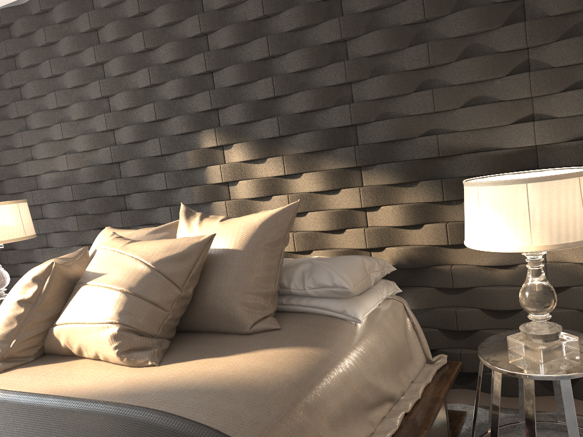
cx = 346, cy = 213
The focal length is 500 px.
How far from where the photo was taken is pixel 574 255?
2.06 m

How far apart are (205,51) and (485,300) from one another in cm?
193

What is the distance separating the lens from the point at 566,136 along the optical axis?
202cm

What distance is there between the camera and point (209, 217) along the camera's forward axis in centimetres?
222

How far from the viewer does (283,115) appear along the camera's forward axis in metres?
2.56

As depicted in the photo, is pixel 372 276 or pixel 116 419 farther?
pixel 372 276

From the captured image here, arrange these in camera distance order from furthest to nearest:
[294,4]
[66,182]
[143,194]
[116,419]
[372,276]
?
[66,182]
[143,194]
[294,4]
[372,276]
[116,419]

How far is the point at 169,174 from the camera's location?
2872 millimetres

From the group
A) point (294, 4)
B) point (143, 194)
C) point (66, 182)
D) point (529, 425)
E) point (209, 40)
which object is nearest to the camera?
point (529, 425)

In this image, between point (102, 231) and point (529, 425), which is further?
point (102, 231)

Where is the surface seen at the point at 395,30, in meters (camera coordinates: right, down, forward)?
(0.22, -0.81, 2.23)

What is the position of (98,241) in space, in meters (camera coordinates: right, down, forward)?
(-1.18, 0.13, 2.39)

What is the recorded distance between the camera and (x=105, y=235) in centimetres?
241

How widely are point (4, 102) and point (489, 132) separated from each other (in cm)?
321

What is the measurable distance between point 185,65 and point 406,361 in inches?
76.8

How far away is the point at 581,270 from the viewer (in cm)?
207

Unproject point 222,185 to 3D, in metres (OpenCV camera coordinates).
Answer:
(-0.69, -0.15, 2.77)

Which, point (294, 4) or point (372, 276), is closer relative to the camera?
point (372, 276)

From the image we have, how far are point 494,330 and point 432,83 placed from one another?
1136 mm

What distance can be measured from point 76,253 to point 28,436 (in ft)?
3.74

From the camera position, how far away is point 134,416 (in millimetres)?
1276

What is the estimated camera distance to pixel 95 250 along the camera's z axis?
232cm

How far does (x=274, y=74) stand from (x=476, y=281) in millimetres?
1421
